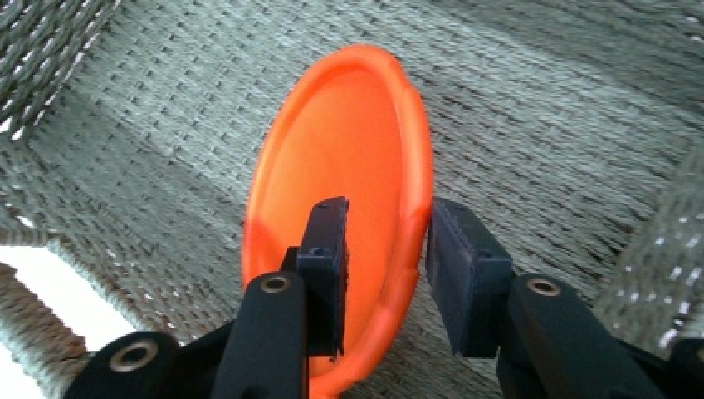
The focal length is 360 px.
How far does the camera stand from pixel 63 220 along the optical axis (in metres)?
0.201

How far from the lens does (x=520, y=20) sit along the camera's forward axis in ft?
0.678

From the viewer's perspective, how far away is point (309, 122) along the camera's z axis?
0.197 metres

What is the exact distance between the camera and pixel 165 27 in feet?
0.873

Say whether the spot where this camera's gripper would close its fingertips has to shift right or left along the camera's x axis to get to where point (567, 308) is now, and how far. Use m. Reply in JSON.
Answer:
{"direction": "right", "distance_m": 0.028}

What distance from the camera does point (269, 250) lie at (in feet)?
0.656

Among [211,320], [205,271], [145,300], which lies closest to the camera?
[145,300]

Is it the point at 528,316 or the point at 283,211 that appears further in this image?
the point at 283,211

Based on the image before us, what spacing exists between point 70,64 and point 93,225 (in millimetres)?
139

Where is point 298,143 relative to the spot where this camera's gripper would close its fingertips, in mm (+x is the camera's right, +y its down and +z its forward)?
(-39, -38, 90)

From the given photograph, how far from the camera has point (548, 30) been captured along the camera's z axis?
0.202 metres

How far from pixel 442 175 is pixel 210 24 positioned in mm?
197

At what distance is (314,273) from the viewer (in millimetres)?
74

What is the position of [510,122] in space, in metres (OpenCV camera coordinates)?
(0.089, -0.043, 0.201)

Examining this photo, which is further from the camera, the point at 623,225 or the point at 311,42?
the point at 311,42

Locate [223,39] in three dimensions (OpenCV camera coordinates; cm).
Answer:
(-9.0, -11.3, 25.3)

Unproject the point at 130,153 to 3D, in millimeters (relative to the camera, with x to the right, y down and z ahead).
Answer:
(-157, -32, 255)

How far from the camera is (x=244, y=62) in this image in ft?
0.807

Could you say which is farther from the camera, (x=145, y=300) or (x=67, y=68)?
(x=67, y=68)

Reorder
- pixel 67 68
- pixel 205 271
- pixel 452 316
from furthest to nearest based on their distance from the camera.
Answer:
pixel 67 68, pixel 205 271, pixel 452 316

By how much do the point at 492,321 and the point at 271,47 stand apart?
0.228 m

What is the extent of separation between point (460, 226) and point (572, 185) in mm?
137

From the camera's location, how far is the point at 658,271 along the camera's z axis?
0.474ft

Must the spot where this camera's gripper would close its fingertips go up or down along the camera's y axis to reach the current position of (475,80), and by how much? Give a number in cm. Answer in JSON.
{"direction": "up", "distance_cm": 7.5}

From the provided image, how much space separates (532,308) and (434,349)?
0.458 ft

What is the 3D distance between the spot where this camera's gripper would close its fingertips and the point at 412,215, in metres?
0.018

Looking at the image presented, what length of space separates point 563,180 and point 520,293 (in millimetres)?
149
